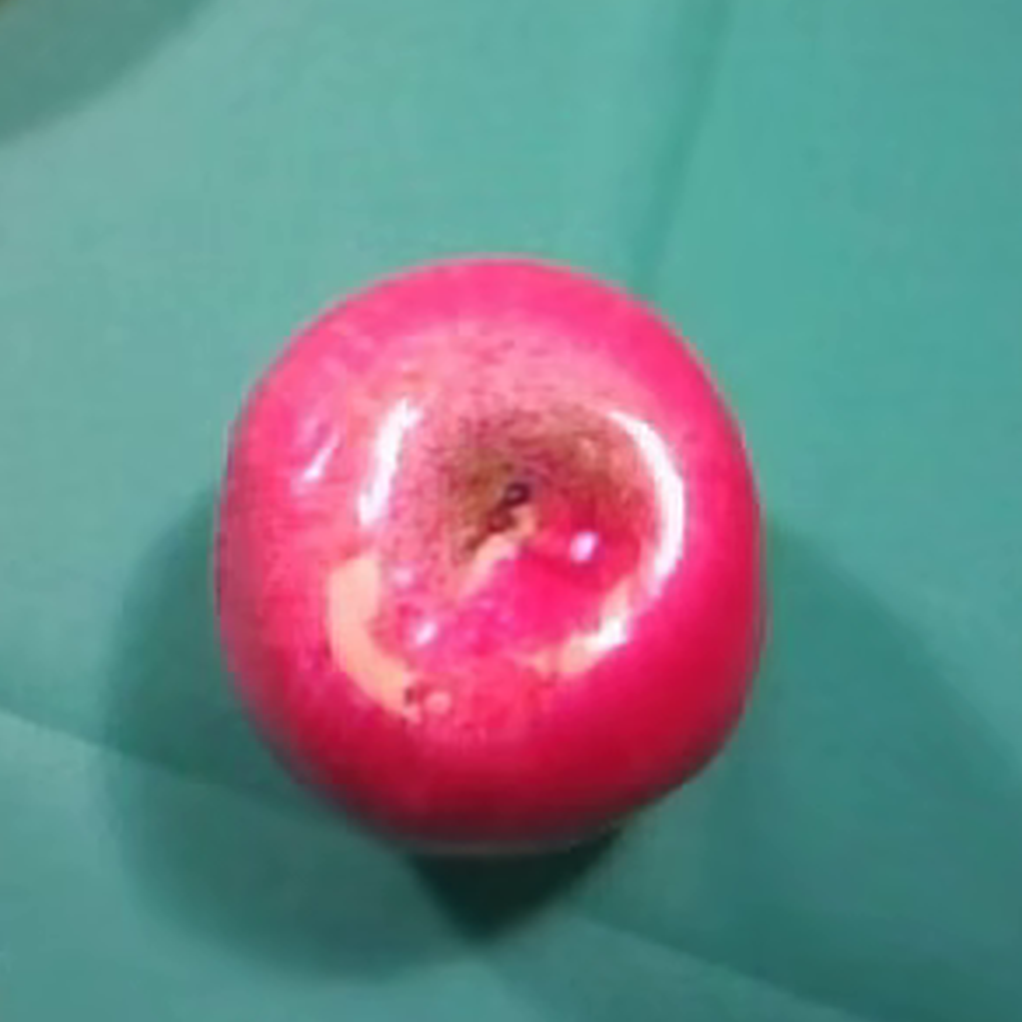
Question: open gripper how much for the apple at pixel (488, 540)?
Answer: About 69mm, judging by the image.

